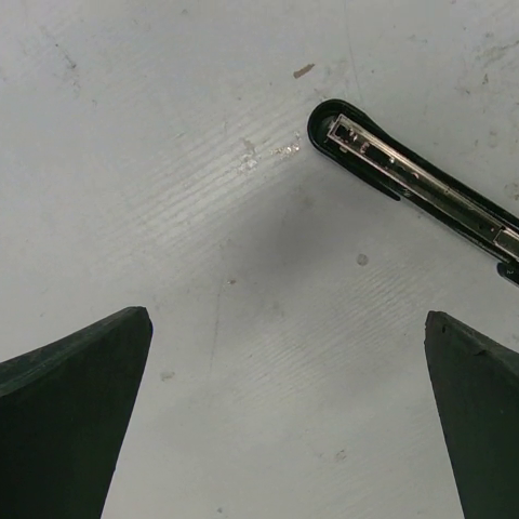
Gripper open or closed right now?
It's open, with the two fingers well apart.

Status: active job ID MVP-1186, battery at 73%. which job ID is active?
The active job ID is MVP-1186.

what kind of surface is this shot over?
Scuffed, pale grey-white flat surface

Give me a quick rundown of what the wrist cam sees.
A black object with a metal channel along it, which looks like a stapler, lies at the upper right and runs out of frame. Two dark gripper fingers come in from the lower left and lower right. The rest is a scuffed, pale surface with a few specks and marks.

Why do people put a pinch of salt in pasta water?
It seasons the pasta as it cooks.

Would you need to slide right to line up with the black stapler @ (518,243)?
Yes.

